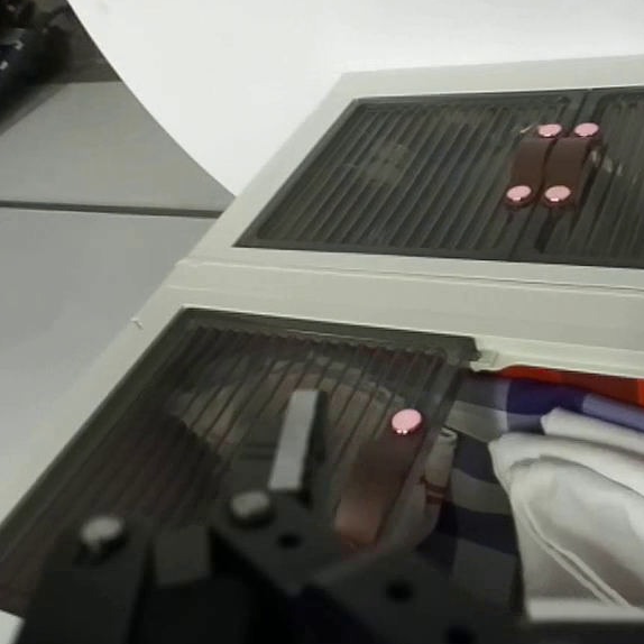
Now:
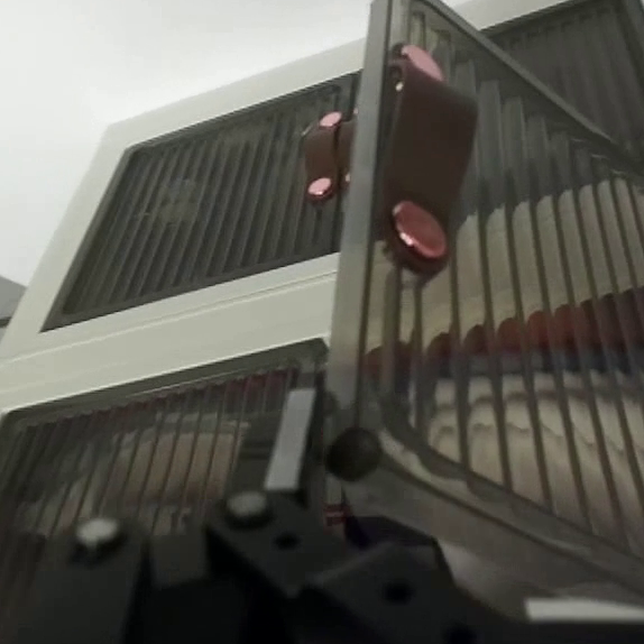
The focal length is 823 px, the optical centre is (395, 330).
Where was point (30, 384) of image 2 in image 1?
[212, 289]
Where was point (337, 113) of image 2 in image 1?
[557, 125]
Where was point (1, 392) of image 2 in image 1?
[187, 288]
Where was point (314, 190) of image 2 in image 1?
[512, 194]
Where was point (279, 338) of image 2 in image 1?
[436, 325]
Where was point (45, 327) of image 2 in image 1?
[238, 242]
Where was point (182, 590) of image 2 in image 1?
on the gripper
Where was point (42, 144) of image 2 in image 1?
[285, 72]
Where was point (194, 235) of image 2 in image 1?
[392, 201]
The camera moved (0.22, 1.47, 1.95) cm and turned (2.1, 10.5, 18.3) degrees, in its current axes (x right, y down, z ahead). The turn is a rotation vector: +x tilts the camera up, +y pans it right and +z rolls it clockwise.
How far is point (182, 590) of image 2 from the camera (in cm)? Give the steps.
In image 1: it moves with the camera, so can't triangulate
Estimated depth ≈ 10.9 cm
